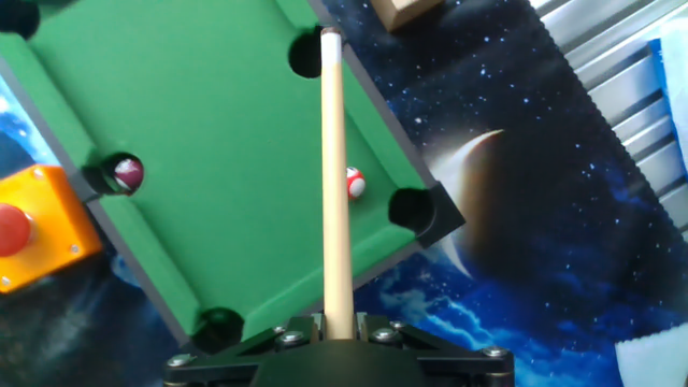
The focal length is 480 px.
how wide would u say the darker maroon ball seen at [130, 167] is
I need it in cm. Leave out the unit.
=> 2.3
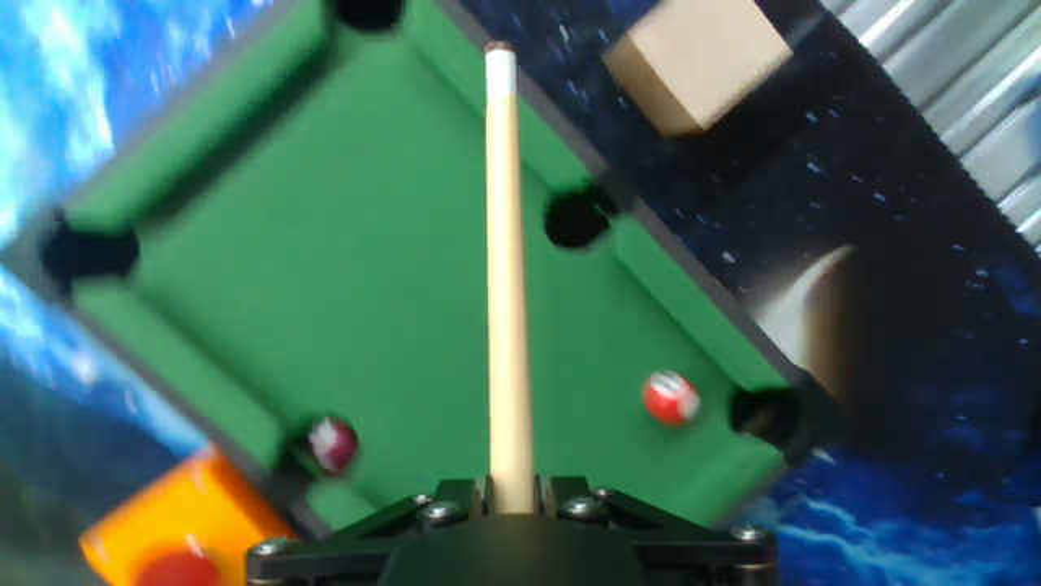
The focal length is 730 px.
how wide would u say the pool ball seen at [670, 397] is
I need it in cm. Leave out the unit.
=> 2.9
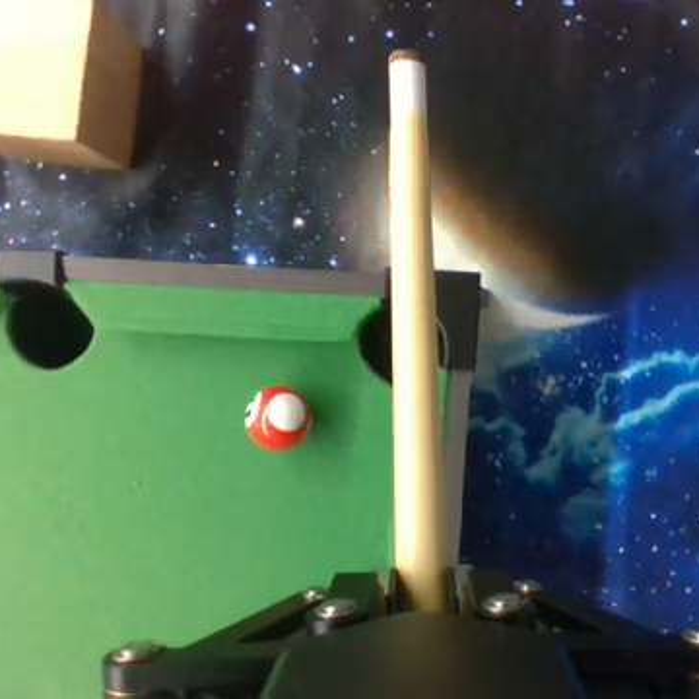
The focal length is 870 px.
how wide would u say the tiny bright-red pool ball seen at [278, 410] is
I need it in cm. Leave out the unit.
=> 2.4
